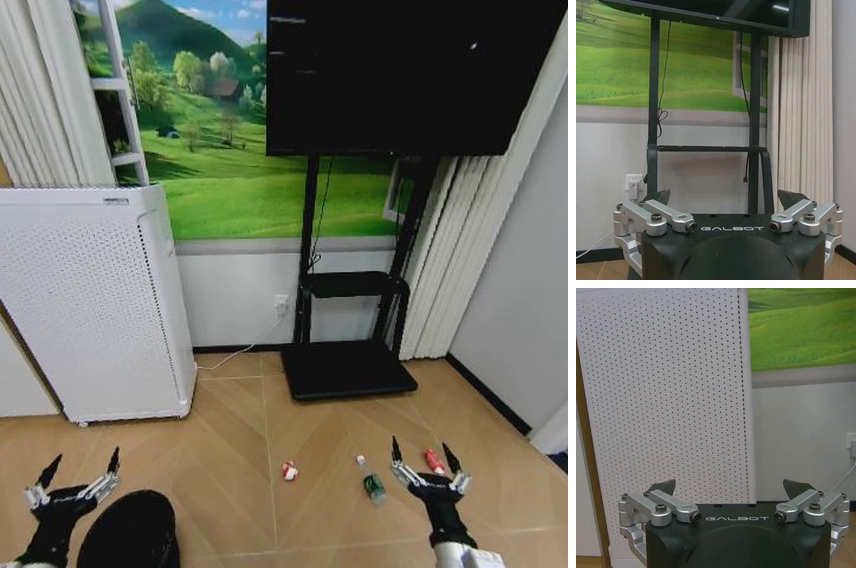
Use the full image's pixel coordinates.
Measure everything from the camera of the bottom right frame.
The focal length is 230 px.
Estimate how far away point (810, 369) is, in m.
1.129
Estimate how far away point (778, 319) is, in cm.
110.2
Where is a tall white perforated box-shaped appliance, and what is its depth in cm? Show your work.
Location: (665, 404)
Edges: (589, 418), (750, 390)
Size in the image = √((750 - 589)² + (418 - 390)²) = 163 px
True size ≈ 53.7 cm
Depth = focal length × true size / size in the image = 230 × 53.7 / 163 = 75.8 cm
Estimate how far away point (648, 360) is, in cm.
69.9
